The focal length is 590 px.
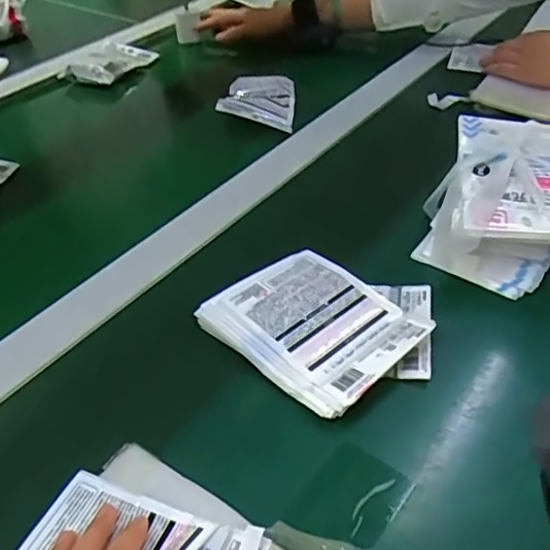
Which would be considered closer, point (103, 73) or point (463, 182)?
point (463, 182)

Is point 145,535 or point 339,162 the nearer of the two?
point 145,535

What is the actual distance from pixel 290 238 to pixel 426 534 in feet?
1.749

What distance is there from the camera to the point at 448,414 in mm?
410

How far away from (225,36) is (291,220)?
1.151 feet

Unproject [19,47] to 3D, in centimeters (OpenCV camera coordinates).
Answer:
(-42.2, -37.4, 96.6)

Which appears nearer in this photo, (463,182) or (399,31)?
(463,182)

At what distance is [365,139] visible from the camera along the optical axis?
0.784 m

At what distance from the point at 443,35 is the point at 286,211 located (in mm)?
359

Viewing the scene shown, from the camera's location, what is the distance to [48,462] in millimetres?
662

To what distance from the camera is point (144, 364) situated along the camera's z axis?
27.95 inches

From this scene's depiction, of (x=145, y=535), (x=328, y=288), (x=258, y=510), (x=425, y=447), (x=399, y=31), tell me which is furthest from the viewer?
(x=399, y=31)

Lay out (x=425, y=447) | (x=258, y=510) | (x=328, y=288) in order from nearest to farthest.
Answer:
(x=425, y=447)
(x=328, y=288)
(x=258, y=510)

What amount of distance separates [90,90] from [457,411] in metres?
0.713

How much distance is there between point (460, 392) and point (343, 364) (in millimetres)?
86

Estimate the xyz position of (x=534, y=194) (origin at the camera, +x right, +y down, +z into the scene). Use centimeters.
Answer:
(21.4, -6.7, 48.4)

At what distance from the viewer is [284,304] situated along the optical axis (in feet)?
1.531

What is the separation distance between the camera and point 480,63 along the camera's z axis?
0.808m

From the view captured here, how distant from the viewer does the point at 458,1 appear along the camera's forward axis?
2.719 ft

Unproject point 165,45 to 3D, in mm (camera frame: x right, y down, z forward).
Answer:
(-183, -382, 978)

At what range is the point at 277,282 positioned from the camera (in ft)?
1.591

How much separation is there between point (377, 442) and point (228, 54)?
2.512ft

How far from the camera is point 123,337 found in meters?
0.707
